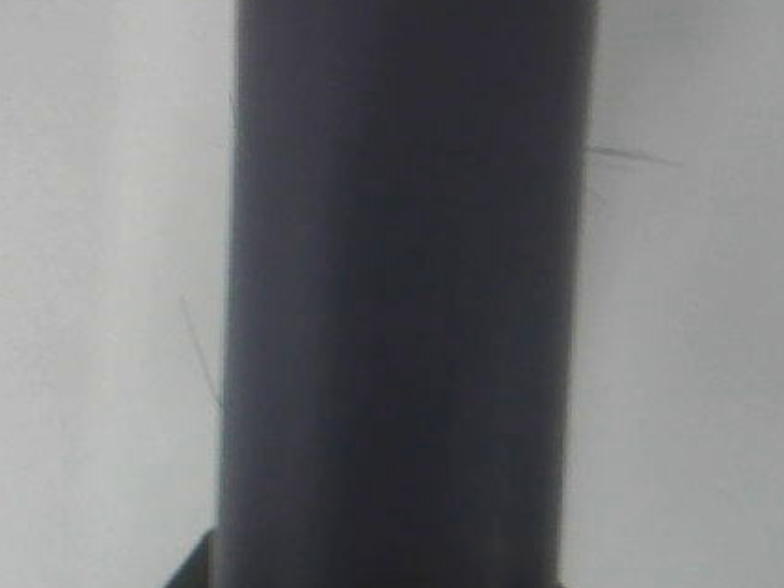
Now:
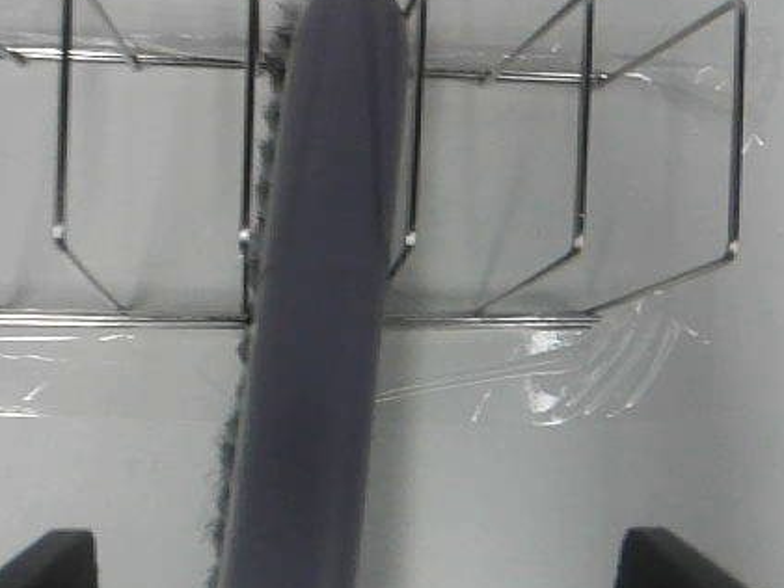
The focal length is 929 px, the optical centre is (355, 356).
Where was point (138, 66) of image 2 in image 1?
out of view
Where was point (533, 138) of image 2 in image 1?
out of view
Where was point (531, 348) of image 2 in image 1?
out of view
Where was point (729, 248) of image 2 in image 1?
out of view
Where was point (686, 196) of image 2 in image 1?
out of view
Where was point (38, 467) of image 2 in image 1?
out of view
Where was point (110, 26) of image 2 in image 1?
out of view
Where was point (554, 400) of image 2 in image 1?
out of view
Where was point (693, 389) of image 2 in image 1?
out of view
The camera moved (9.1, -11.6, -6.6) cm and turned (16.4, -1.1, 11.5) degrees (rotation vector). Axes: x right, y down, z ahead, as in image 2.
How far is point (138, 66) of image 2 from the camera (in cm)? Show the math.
Match in image 1: out of view, so can't triangulate
Depth by eye ≈ 30.3 cm
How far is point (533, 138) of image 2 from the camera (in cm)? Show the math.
Match in image 1: out of view, so can't triangulate
Depth by eye ≈ 31.7 cm
